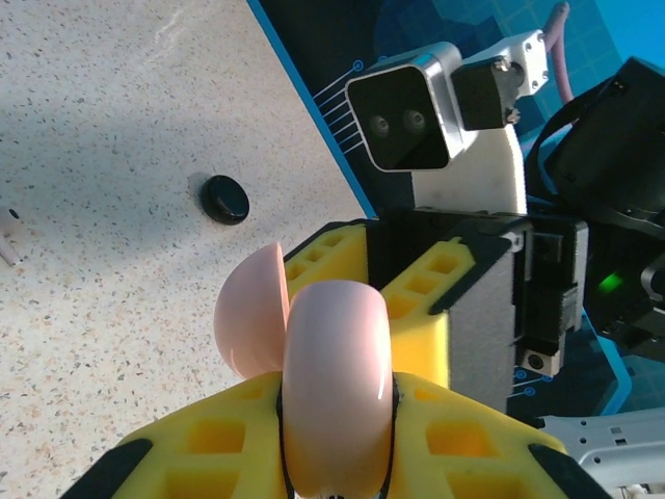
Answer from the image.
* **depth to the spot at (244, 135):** 469 mm
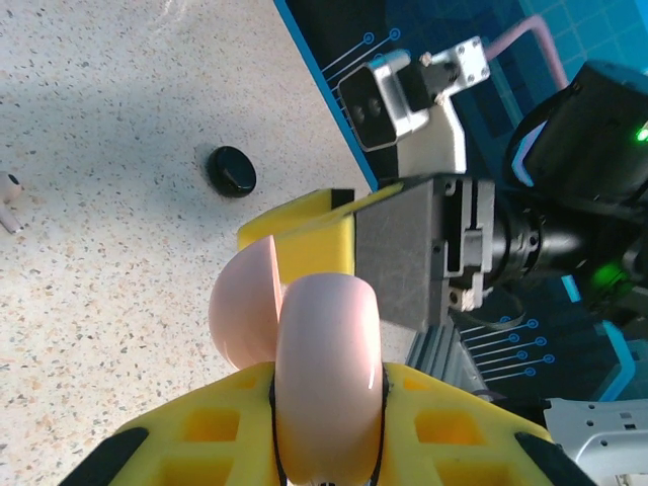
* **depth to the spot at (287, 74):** 552 mm
